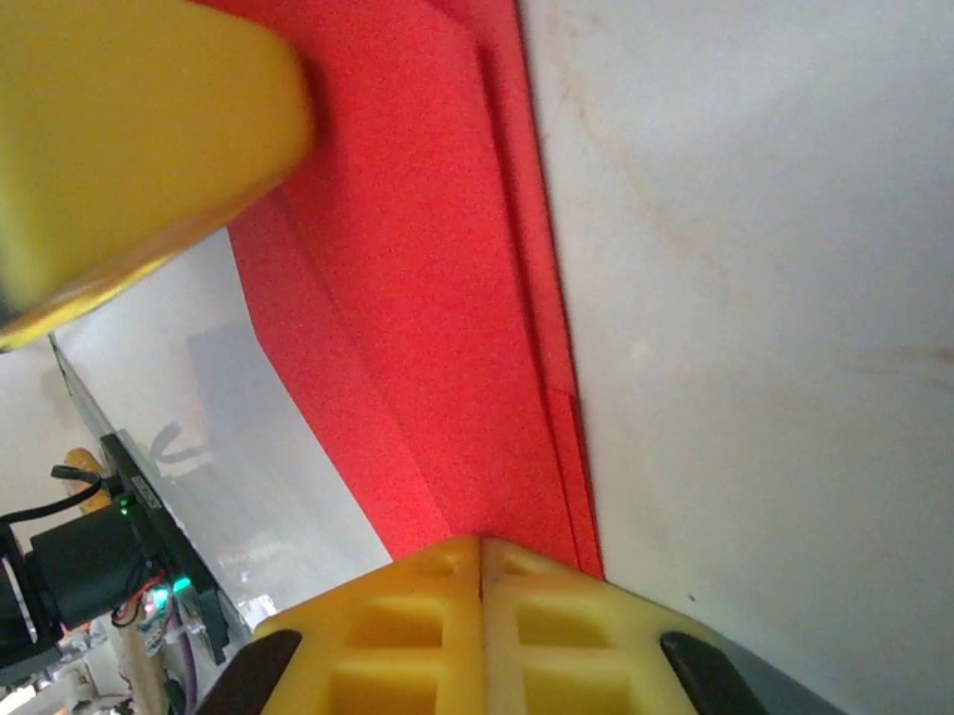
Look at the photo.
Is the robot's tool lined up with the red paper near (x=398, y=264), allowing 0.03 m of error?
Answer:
Nope.
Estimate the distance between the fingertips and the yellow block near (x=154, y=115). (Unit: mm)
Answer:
76 mm.
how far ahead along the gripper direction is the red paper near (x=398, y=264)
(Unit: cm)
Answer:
1.2 cm.
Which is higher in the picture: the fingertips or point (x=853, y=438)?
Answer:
Point (x=853, y=438).
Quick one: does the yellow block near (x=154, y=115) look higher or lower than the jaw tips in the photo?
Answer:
Higher.
